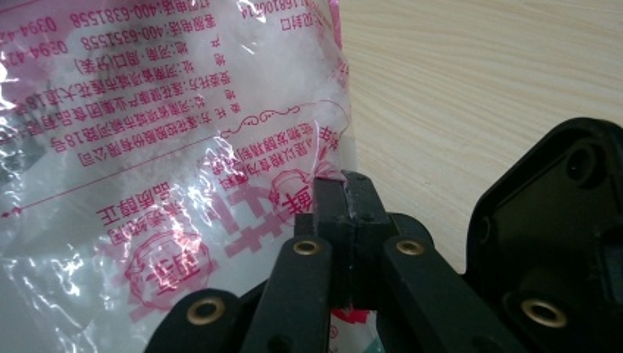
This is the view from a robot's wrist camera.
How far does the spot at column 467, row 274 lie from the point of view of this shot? Close to 11.0 cm.
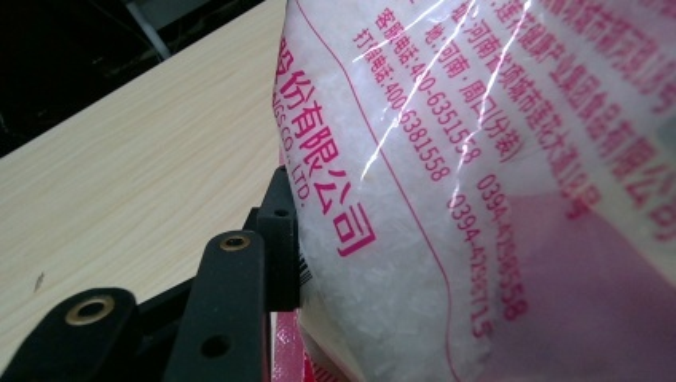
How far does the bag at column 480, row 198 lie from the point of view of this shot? Close to 5.8 cm.
